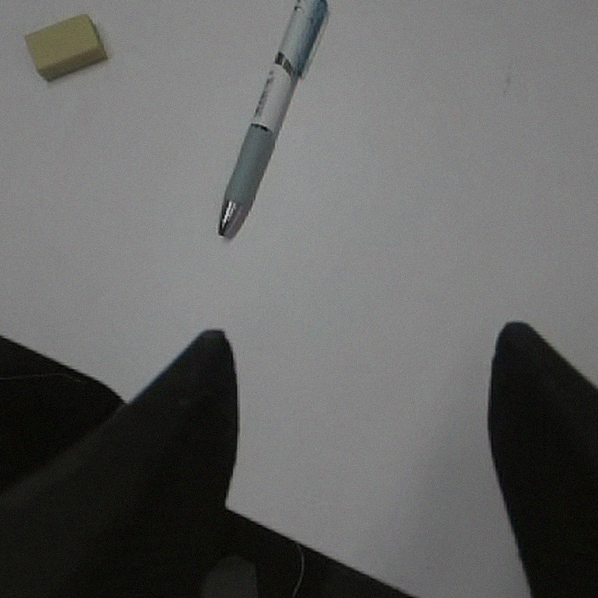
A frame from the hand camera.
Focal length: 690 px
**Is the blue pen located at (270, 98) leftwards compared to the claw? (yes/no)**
Yes

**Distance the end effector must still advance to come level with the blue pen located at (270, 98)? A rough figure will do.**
Still 9 inches.

